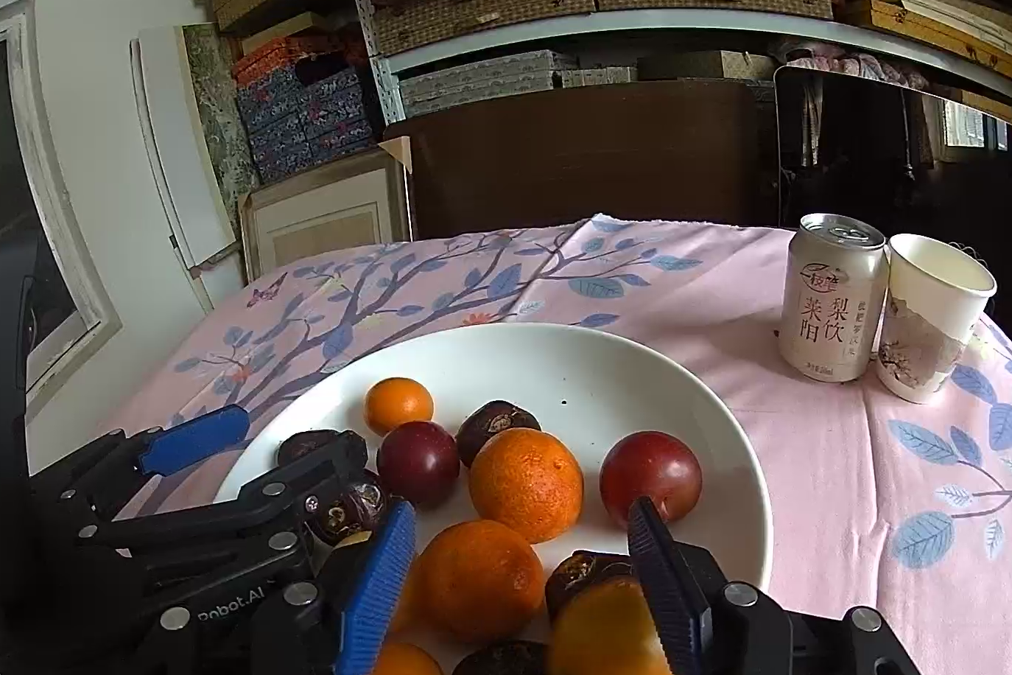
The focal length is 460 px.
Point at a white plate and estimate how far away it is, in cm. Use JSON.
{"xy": [594, 389], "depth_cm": 24.3}
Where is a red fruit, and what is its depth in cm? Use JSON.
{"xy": [656, 466], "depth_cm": 16.2}
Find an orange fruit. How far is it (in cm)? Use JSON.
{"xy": [525, 479], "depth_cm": 16.3}
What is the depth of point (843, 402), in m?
0.215
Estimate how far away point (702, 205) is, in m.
0.890
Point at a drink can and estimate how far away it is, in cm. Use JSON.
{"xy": [836, 273], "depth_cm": 19.1}
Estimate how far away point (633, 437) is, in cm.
17.4
